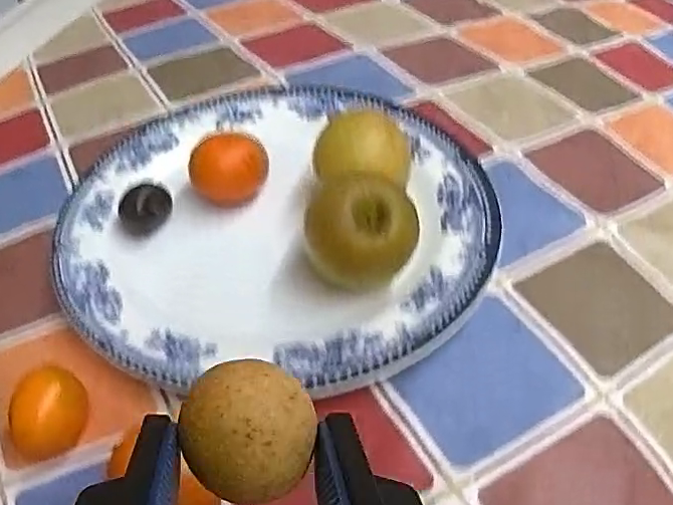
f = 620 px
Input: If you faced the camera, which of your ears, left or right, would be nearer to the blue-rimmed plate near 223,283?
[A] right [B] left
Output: A
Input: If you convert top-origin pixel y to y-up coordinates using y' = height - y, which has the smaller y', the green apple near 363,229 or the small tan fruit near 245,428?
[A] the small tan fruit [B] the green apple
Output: A
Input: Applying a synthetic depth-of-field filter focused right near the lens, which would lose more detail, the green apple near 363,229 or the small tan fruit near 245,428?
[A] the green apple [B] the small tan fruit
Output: A
